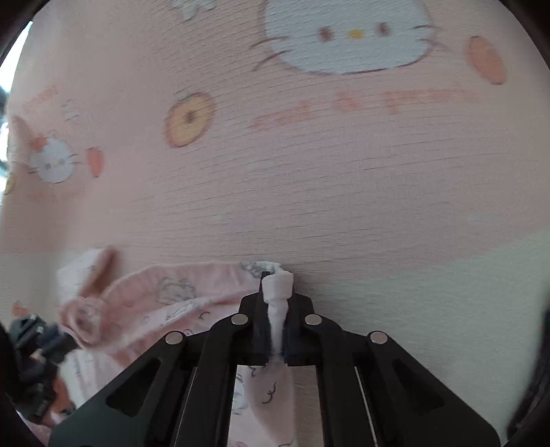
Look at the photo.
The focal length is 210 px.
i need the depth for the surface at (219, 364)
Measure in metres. 0.056
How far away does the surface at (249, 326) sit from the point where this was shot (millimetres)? 78
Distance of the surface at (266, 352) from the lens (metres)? 0.069
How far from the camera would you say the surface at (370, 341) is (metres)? 0.066
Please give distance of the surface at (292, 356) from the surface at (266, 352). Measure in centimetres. 1.0
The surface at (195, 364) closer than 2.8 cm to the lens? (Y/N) N
